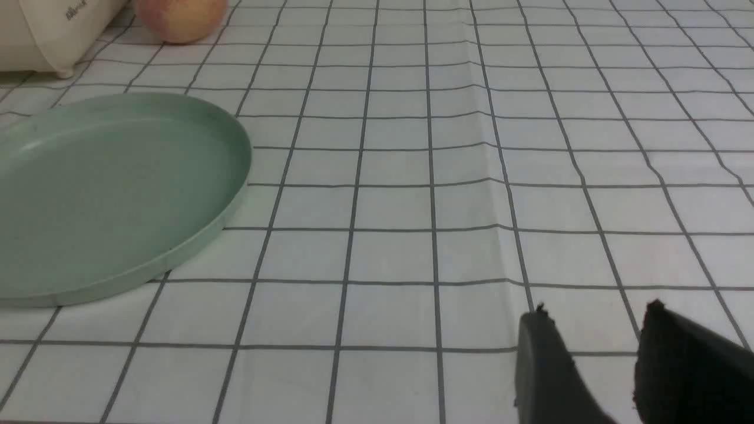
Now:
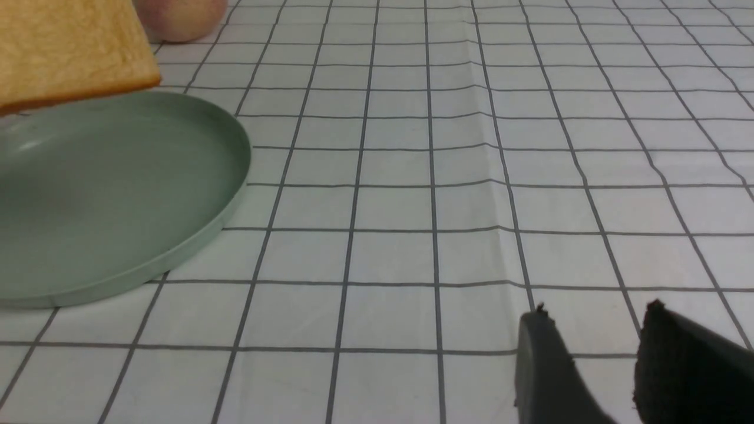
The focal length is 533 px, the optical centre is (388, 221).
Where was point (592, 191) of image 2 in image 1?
[590, 190]
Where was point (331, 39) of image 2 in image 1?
[331, 40]
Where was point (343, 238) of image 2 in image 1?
[343, 237]
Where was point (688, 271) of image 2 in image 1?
[685, 270]
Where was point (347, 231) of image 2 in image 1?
[348, 230]
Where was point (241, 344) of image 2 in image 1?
[242, 342]
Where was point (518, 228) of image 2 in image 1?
[516, 226]
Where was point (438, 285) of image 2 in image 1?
[437, 284]
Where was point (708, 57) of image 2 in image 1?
[705, 58]
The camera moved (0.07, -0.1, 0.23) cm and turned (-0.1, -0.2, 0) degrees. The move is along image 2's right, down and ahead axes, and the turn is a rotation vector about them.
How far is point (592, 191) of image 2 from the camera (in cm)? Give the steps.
In image 1: (590, 190)
Lens distortion: small
Corrected for the turn = (590, 190) rotated by (0.1, 0.2, 0) degrees = (592, 189)
Shift in y = 189 - 191 = -2 px, too small to triangulate
Depth: about 32.8 cm
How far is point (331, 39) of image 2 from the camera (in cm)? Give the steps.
In image 1: (331, 40)
Lens distortion: small
Corrected for the turn = (331, 40) rotated by (0.1, 0.2, 0) degrees = (333, 39)
Shift in x = 333 - 331 = 2 px, too small to triangulate
Depth: about 49.0 cm
